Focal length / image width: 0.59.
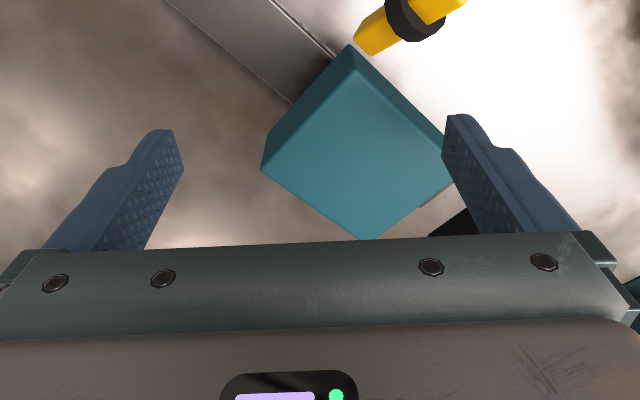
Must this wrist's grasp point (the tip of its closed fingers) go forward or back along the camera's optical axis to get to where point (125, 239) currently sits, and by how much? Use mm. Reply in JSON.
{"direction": "back", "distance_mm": 45}

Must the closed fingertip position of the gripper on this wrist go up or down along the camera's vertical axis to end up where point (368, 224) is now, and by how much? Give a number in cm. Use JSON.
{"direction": "down", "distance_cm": 3.8}

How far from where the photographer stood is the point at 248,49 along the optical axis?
0.224 m

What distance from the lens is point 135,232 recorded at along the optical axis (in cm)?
12.4

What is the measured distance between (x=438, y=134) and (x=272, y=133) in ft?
0.303

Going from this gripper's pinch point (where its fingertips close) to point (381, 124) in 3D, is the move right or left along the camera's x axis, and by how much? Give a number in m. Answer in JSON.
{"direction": "right", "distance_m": 0.033}

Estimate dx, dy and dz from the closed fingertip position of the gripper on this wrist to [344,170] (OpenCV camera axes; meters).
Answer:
(0.017, 0.009, 0.034)

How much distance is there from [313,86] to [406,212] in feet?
0.278

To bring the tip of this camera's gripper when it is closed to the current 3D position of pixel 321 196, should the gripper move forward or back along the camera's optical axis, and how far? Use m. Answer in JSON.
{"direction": "forward", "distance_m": 0.044}

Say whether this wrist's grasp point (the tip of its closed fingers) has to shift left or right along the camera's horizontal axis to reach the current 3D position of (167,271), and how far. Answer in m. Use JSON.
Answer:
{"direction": "left", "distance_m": 0.025}

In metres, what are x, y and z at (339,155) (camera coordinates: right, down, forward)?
(0.010, -0.022, 0.191)

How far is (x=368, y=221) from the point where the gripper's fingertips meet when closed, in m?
0.072

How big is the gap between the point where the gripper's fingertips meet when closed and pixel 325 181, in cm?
4.1

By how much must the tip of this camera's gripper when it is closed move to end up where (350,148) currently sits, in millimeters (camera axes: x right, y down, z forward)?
(19, -1, 26)

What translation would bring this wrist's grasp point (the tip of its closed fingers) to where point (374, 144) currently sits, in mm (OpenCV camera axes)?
(31, -3, 25)

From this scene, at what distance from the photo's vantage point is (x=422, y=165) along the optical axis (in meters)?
0.195

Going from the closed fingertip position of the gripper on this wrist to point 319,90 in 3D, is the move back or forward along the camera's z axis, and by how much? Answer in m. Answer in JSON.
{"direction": "forward", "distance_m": 0.028}

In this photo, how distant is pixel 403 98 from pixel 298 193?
0.076 metres

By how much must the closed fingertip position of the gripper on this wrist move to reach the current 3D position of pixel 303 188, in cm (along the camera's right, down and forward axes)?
(-0.5, 1.8, 4.0)

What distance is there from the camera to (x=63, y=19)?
0.223 meters
